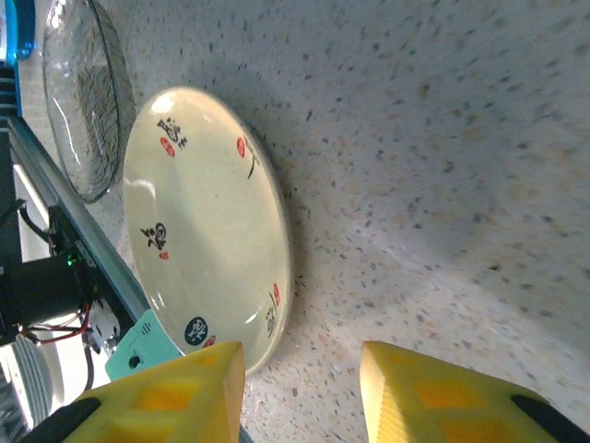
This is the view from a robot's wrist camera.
Where along the depth axis is the spot at <321, 276>, counting from the camera?

Somewhere near 153mm.

is the spot at <383, 75> closer than 70mm to the camera
True or false?

False

Roughly how far is the spot at <321, 276> from the spot at <328, 381> in the actual scene?

approx 49mm

Camera distance of the spot at <475, 207>?

Roughly 106mm from the viewpoint.

I'm checking: the spot at <328, 381> further than 350mm from the camera? True or false?

False

